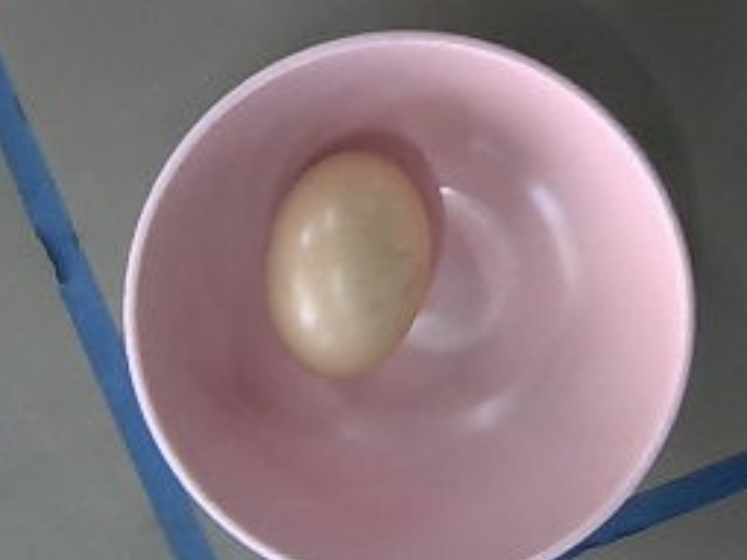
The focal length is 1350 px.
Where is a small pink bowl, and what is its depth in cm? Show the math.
Pixel: (546, 429)
Opposite edges: (127, 315), (692, 315)
Size in the image = 692 - 127 = 565 px
Actual size ≈ 13.4 cm
Depth = focal length · actual size / size in the image = 1350 · 13.4 / 565 = 32.0 cm
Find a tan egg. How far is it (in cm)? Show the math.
Pixel: (352, 259)
Opposite edges: (321, 373), (379, 139)
Size in the image = √((379 - 321)² + (373 - 139)²) = 241 px
Actual size ≈ 6.2 cm
Depth = focal length · actual size / size in the image = 1350 · 6.2 / 241 = 34.7 cm
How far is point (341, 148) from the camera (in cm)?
35.6
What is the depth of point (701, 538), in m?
0.376
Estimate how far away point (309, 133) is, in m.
0.346
